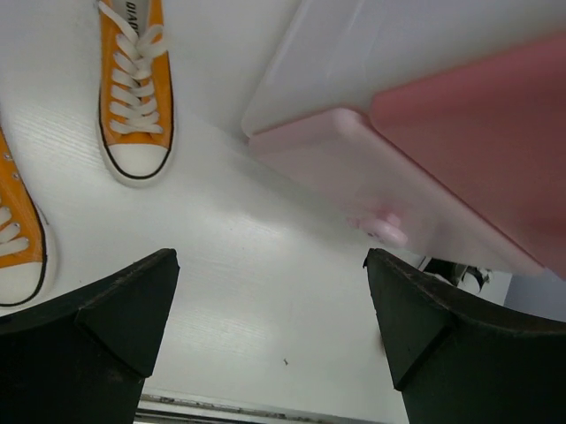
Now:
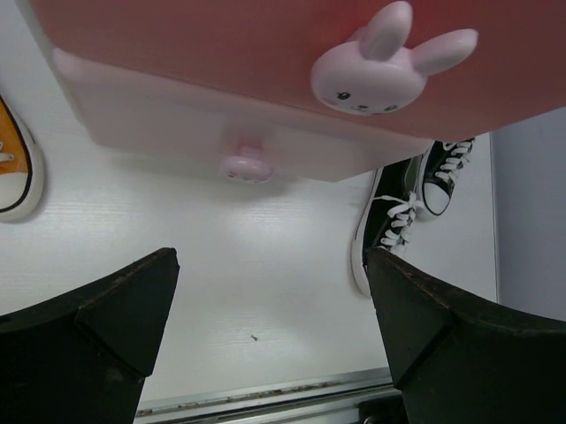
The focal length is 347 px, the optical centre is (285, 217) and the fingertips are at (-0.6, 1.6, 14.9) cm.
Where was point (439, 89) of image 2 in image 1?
out of view
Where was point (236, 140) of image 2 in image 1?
[378, 203]
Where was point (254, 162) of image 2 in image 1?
[395, 230]
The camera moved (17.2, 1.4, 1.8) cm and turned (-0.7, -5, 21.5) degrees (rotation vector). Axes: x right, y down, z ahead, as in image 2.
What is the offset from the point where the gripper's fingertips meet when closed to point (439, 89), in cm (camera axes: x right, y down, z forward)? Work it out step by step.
Match in image 1: out of view, so can't triangulate
Estimated depth ≈ 21.1 cm
Right of the camera = (x - centre x) * depth / focal length = (439 - 285) * 21.1 / 347 = 9.4 cm
Down from the camera = (y - centre y) * depth / focal length = (89 - 217) * 21.1 / 347 = -7.8 cm
Offset = (right, down, depth) - fingertips = (9.4, -7.8, 21.1) - (-0.6, 1.6, 14.9) = (10.0, -9.4, 6.2) cm
Would closing now pinch that exact spot? no
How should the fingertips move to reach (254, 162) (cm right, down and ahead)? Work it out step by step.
Match in image 1: (395, 230)
Lens distortion: small
With the camera's turn undone = (395, 230) rotated by (0.7, 5, -21.5) degrees = (425, 178)
Disparity in x = 425 - 254 = 171 px
Pixels from centre = 425 - 285 = 140 px
Depth = (focal length * move right - pixels from centre * move ahead) / disparity = (347 * 17.2 - 140 * 1.8) / 171 = (5968.4 - 252) / 171 = 5716.4 / 171 = 33.4 cm
Right of the camera = (x - centre x) * depth / focal length = (254 - 285) * 33.4 / 347 = -3.0 cm
Down from the camera = (y - centre y) * depth / focal length = (162 - 217) * 33.4 / 347 = -5.3 cm
Offset = (right, down, depth) - fingertips = (-3.0, -5.3, 33.4) - (-0.6, 1.6, 14.9) = (-2.4, -6.9, 18.5) cm
Would closing now pinch that exact spot? no
